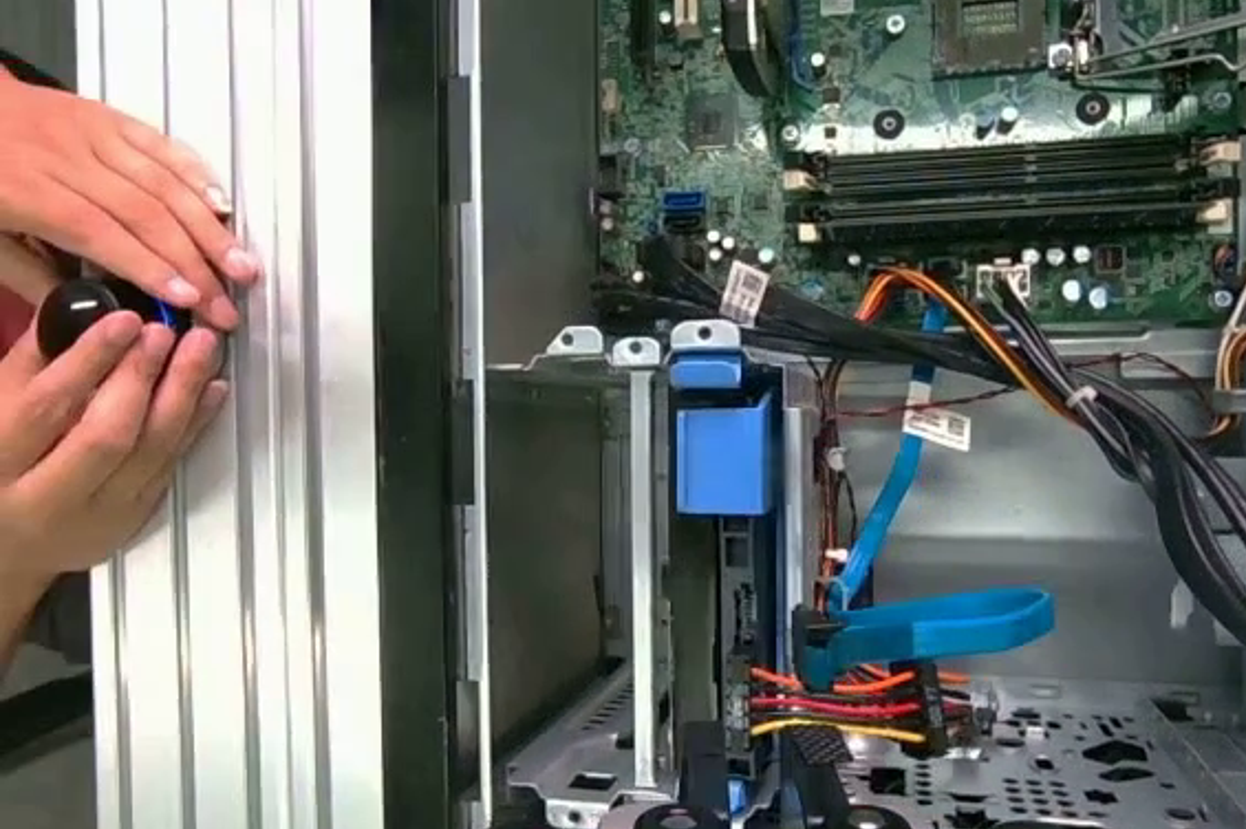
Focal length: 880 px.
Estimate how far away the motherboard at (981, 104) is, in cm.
33.7
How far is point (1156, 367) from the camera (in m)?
0.329
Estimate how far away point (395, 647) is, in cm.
22.0
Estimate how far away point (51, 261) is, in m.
0.413
